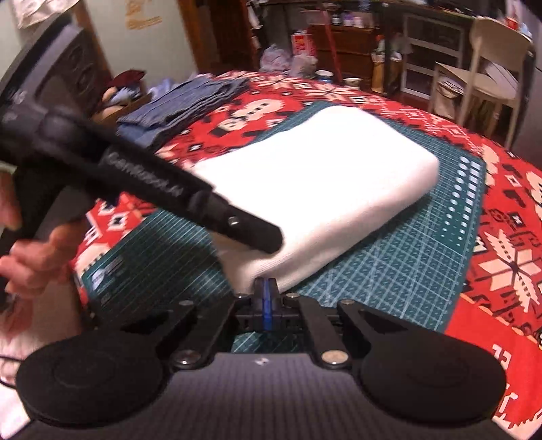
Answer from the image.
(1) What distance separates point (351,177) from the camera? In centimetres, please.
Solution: approximately 18.9 centimetres
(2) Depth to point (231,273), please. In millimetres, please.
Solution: approximately 167 millimetres
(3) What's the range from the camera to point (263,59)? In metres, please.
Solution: approximately 1.903 metres
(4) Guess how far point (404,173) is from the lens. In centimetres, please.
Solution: approximately 18.4 centimetres
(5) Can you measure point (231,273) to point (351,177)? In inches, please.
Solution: approximately 4.6 inches
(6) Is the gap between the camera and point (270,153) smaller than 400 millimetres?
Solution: yes
